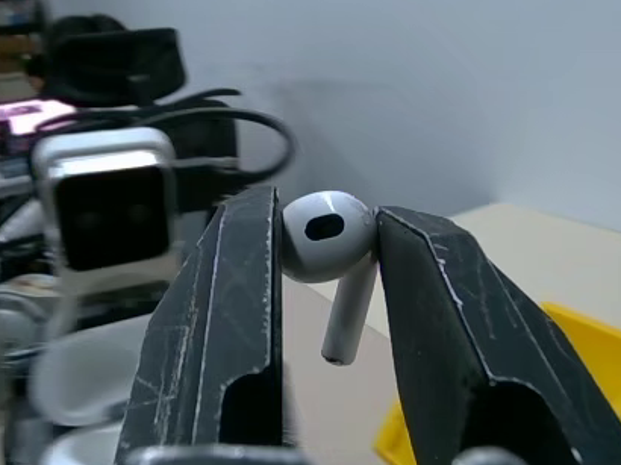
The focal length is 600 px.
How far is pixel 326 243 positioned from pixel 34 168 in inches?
5.66

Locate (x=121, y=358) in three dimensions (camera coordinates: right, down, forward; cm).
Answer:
(-6.0, 4.0, 19.1)

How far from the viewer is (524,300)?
71 millimetres

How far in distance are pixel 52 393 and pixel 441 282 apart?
149 millimetres

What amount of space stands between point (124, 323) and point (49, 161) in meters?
0.059

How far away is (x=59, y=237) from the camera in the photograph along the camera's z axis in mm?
200

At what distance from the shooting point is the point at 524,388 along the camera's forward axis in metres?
0.062

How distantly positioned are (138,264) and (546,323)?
0.568 ft

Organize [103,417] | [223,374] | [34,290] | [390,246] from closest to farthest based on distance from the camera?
1. [223,374]
2. [390,246]
3. [103,417]
4. [34,290]

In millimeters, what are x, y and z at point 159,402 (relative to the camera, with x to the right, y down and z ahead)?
(-15, 16, 59)

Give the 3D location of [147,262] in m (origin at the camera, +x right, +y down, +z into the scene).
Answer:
(-0.059, 0.011, 0.218)

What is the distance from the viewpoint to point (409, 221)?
0.089 meters

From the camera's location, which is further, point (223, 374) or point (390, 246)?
point (390, 246)

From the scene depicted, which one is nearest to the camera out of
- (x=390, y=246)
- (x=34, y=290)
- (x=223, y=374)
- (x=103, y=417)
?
(x=223, y=374)

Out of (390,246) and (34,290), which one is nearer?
(390,246)

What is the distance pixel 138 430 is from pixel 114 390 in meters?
0.140

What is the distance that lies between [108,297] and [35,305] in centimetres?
7.1

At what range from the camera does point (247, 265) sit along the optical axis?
7.1 cm

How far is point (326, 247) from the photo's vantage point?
0.099 m

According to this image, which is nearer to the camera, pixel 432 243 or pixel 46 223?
pixel 432 243

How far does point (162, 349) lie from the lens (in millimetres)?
64

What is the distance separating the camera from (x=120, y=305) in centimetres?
22.0

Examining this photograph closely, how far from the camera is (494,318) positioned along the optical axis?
6.8cm
